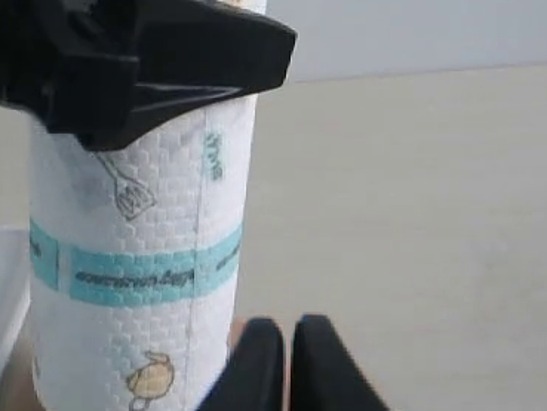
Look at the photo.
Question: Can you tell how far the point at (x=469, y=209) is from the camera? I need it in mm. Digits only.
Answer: 485

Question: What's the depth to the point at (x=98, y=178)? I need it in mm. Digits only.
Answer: 220

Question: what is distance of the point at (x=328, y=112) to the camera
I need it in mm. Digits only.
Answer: 627

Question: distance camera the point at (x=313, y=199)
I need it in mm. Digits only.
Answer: 512

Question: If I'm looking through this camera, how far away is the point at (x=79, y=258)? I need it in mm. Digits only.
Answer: 238

